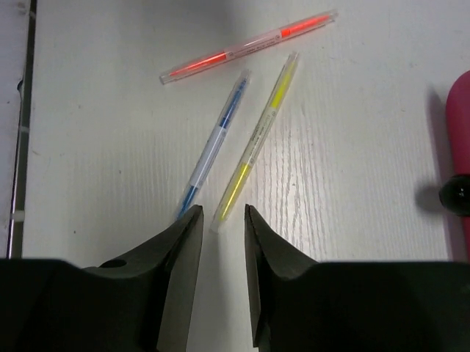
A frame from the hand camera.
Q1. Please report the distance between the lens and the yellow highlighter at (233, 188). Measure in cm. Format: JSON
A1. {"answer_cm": 21.1}

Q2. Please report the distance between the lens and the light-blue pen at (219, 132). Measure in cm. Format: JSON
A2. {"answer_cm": 21.5}

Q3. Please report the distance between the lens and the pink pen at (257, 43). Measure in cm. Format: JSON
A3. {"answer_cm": 22.7}

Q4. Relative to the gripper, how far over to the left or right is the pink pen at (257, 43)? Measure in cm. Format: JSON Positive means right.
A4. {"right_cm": 2.3}

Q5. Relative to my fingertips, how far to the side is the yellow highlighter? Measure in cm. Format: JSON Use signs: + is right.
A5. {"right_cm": 0.5}

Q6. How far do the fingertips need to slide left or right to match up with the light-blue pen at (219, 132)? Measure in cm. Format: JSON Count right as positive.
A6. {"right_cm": -0.6}

